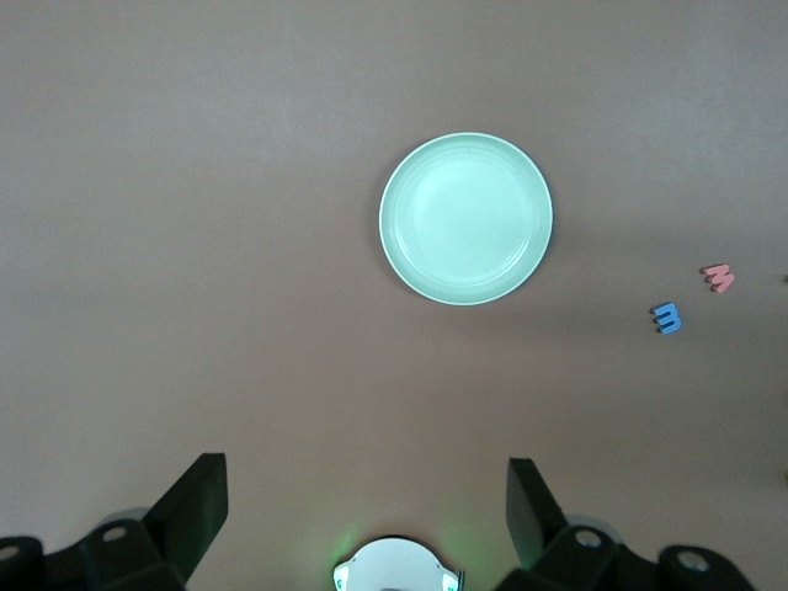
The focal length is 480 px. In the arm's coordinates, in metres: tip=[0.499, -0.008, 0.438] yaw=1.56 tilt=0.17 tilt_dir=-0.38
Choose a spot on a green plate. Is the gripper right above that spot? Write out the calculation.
Green plate: pixel (467, 221)
Where the gripper would land: (410, 264)
Error right in the image ~ 0.068 m
Error up in the image ~ 0.052 m
Image right, in the arm's axes = (cos(yaw), sin(yaw)) = (cos(1.56), sin(1.56)) = (0.011, 1.000)
Image up, in the arm's axes = (-sin(yaw), cos(yaw)) = (-1.000, 0.011)
Move = error right * image right + error up * image up = 0.068 * (0.011, 1.000) + 0.052 * (-1.000, 0.011) = (-0.051, 0.069) m
Goal = tip + move = (0.499, -0.008) + (-0.051, 0.069) = (0.448, 0.061) m
Length of the move = sqrt((-0.051)**2 + 0.069**2) = 0.086 m
Lined up (within 0.02 m)? 0.086 >= 0.02, so no
